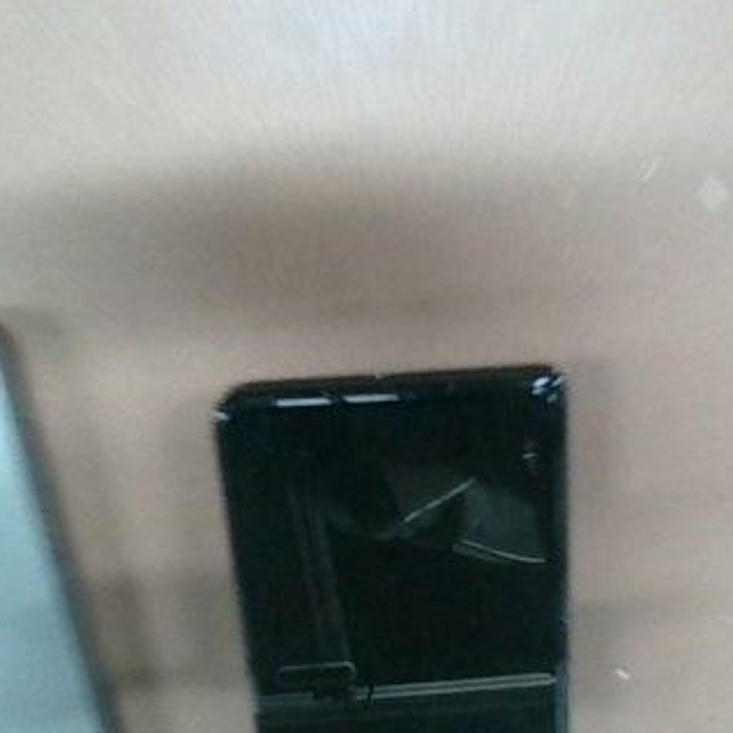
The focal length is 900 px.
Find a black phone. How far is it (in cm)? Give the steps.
Location: (393, 499)
Opposite edges: (251, 677), (566, 669)
Apparent span = √((566 − 251)² + (677 − 669)²) = 315 px
Physical span ≈ 6.8 cm
Distance from the camera = focal length × physical span ÷ apparent span = 900 × 6.8 ÷ 315 = 19.4 cm
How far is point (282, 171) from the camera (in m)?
0.169
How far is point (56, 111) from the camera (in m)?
0.164
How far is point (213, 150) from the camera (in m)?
0.167
